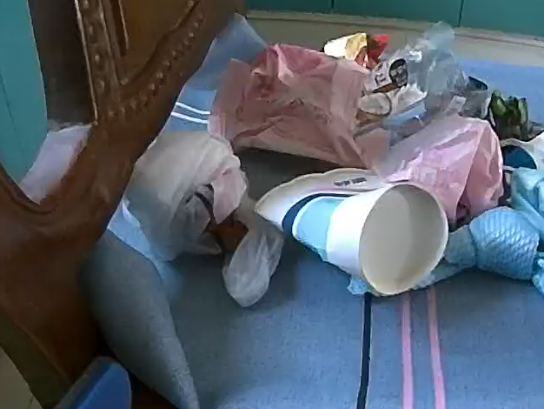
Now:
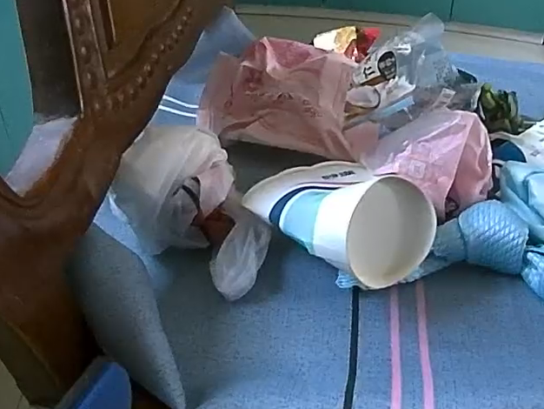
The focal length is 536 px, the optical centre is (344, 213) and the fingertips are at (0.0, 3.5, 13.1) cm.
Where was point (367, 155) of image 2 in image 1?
[378, 162]
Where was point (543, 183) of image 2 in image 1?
out of view
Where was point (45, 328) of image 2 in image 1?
[58, 332]
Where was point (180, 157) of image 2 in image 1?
[193, 164]
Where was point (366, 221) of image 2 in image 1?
[378, 227]
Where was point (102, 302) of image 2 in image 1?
[114, 307]
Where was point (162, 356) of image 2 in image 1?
[176, 361]
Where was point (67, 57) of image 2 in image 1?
[80, 64]
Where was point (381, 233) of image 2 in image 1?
[393, 240]
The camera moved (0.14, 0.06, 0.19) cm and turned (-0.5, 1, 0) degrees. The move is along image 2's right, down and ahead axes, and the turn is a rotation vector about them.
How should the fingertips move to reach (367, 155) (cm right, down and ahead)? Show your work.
Same point in image 1: (378, 162)
Lens distortion: small
Corrected for the turn = (378, 162) rotated by (0.5, -1, 0) degrees = (369, 157)
Parallax in x = 369 - 367 = 2 px, too small to triangulate
Depth by eye ≈ 31.8 cm
Right of the camera = (x - centre x) · depth / focal length = (367 - 344) · 31.8 / 536 = 1.4 cm
Down from the camera = (y - centre y) · depth / focal length = (155 - 213) · 31.8 / 536 = -3.4 cm
Offset = (right, down, depth) - fingertips = (1.4, -3.4, 31.8) - (0.0, 3.5, 13.1) = (1.4, -6.9, 18.7) cm
Between the fingers? no
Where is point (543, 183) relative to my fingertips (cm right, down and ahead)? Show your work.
Same point in image 1: out of view, so can't triangulate
Depth by eye ≈ 28.8 cm
Right of the camera ≈ 11.2 cm
Down from the camera ≈ -1.7 cm
Offset = (right, down, depth) - fingertips = (11.2, -1.7, 28.8) - (0.0, 3.5, 13.1) = (11.2, -5.2, 15.7) cm
Between the fingers? no
